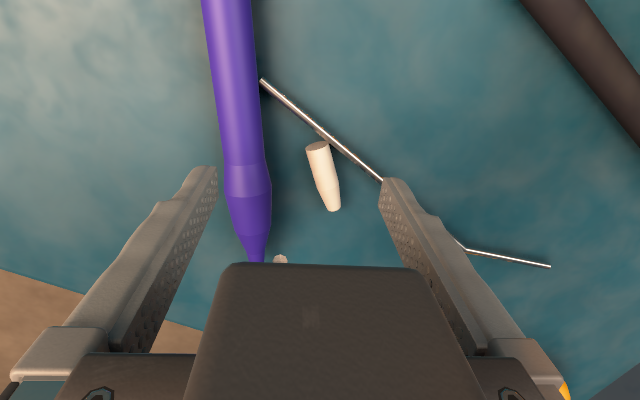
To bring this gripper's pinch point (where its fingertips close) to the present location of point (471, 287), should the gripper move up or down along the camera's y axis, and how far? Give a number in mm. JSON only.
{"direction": "down", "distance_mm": 32}

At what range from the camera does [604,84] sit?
0.682 feet

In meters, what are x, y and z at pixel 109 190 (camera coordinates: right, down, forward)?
(-0.148, -0.007, 0.236)

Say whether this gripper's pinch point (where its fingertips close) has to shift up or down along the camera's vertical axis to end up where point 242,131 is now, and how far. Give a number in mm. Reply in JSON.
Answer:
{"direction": "up", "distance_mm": 33}

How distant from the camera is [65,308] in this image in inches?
48.39

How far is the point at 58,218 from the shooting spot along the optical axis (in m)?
0.243

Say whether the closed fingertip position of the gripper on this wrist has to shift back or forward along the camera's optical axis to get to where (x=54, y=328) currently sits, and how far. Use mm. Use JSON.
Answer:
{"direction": "back", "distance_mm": 98}

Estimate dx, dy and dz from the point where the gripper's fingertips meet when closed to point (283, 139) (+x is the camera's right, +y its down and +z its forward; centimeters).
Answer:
(-1.5, -3.5, 6.0)

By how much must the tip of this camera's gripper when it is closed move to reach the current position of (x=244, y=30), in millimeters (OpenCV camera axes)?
(-30, -83, 8)

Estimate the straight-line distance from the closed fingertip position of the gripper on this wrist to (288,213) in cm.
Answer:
8.9

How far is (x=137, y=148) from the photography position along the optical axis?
224 mm

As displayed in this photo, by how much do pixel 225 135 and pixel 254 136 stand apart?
0.017m

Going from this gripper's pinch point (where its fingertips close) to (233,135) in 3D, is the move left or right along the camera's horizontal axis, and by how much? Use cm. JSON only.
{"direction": "left", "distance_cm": 4.1}

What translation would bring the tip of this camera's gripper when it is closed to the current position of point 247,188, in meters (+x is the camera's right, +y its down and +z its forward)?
(-0.036, -0.001, 0.041)

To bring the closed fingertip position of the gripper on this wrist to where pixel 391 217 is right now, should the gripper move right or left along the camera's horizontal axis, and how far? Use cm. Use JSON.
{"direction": "right", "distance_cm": 4.1}

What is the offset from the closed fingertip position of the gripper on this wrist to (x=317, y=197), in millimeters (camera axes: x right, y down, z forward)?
(8, 5, 82)

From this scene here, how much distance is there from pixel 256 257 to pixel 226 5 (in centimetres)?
15.8

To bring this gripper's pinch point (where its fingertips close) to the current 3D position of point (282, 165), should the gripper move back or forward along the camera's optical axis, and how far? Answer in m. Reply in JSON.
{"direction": "forward", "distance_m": 0.068}

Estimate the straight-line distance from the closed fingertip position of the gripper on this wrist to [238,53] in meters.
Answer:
0.080
